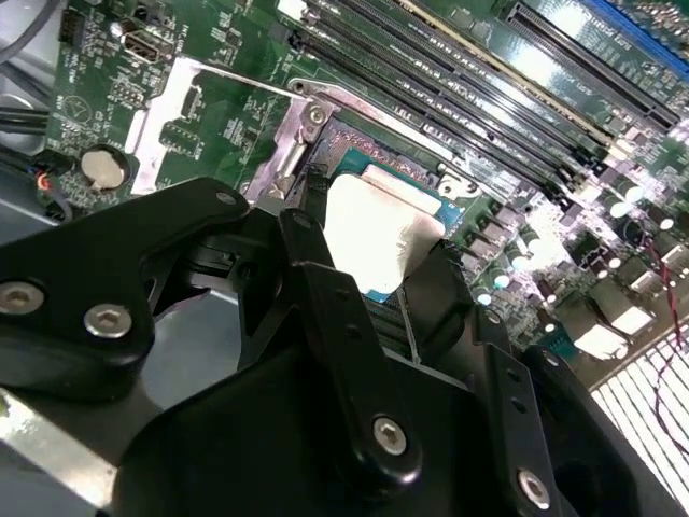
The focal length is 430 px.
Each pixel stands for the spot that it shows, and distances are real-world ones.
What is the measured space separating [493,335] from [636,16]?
0.446ft

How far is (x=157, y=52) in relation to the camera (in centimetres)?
16.8

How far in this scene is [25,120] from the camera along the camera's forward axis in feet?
0.677

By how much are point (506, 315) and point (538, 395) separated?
0.508 ft

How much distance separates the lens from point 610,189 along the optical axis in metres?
0.205

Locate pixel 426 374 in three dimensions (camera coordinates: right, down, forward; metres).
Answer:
(0.017, 0.024, 0.088)

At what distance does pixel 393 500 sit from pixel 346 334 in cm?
2.7

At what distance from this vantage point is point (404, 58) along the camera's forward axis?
175mm

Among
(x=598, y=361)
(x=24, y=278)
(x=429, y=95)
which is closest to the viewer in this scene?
(x=24, y=278)

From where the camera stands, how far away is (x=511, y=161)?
19.7cm

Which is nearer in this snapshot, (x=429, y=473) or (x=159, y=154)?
(x=429, y=473)

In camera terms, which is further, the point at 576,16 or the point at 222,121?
the point at 222,121

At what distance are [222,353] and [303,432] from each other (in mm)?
161

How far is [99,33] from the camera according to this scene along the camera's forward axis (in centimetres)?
17.6

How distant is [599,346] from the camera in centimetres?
22.3

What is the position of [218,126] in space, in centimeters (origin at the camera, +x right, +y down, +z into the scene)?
(-5.7, -6.0, 19.6)

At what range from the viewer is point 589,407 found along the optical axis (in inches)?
3.80
